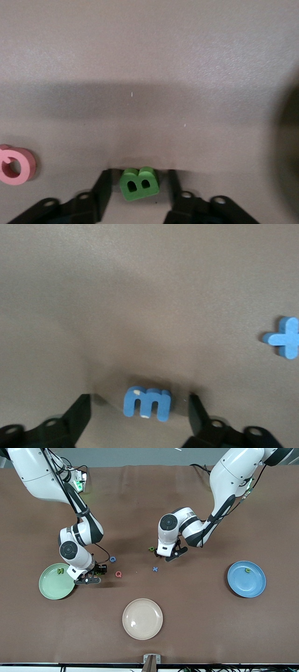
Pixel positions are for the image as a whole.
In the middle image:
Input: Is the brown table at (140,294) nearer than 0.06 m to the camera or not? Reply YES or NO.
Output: NO.
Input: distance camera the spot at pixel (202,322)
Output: 0.135 m.
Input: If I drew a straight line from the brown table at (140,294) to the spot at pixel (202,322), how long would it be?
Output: 0.050 m.
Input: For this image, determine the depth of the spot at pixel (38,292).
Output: 0.140 m.
